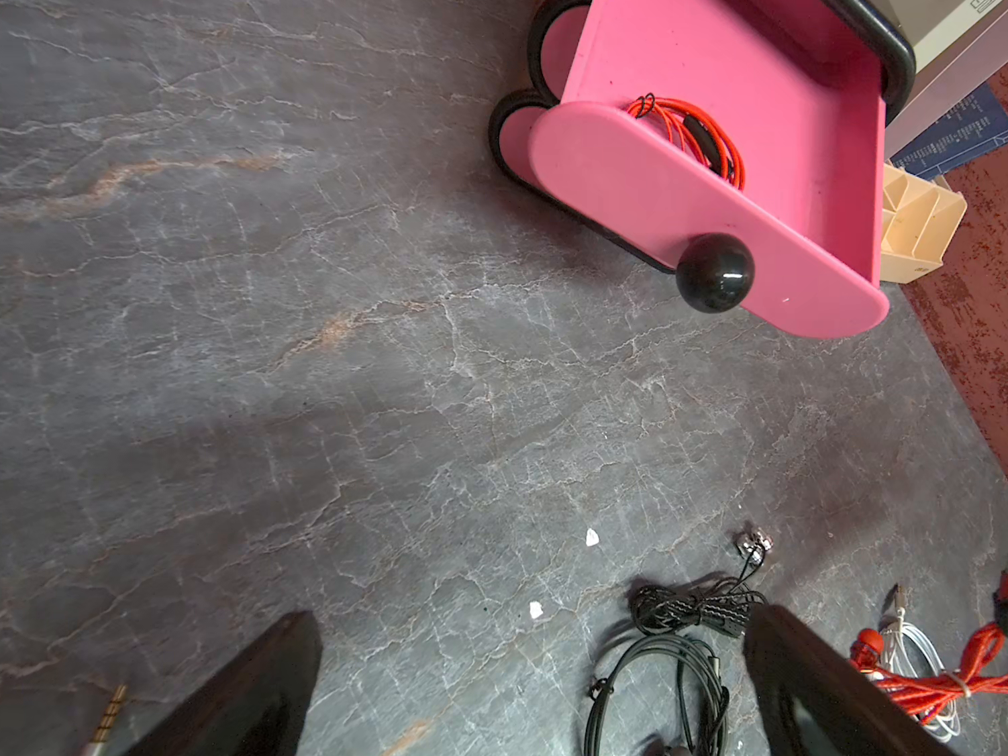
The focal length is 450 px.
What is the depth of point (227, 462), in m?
0.185
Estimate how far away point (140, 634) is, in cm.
15.5
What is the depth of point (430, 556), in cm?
20.7
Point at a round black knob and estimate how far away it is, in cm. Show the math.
Position in the image: (715, 264)
Edges: (675, 273), (753, 273)
Span in the image = 753 - 675 = 78 px
True span ~ 3.0 cm
Distance from the camera = focal length * true span / span in the image = 450 * 3.0 / 78 = 17.3 cm
